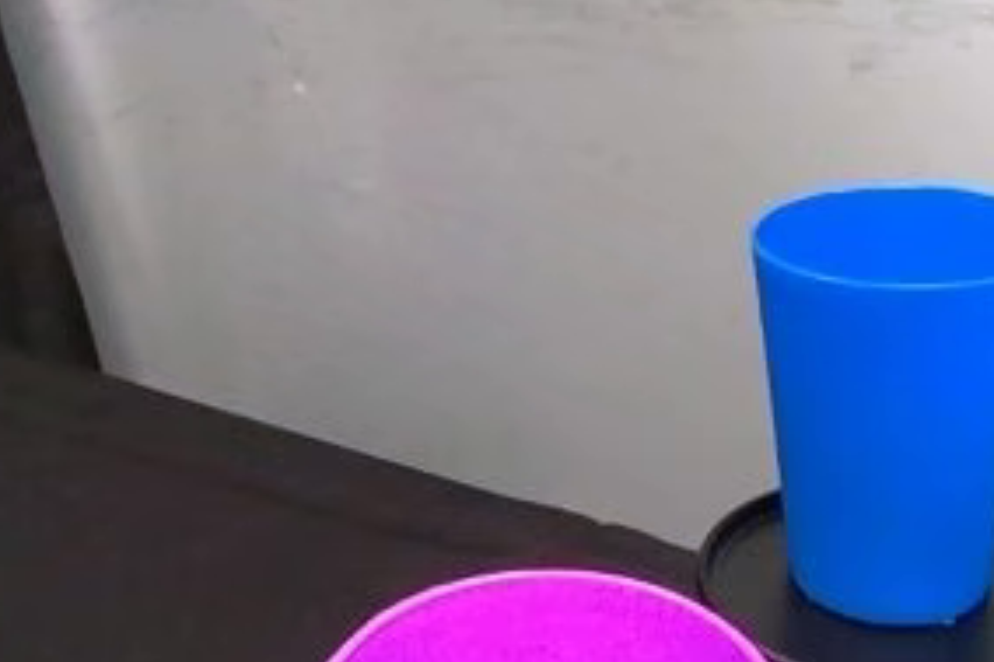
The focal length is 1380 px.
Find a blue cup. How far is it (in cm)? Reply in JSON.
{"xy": [908, 292], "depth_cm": 25.7}
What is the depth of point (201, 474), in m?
0.585
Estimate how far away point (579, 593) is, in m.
0.160
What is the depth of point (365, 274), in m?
0.964
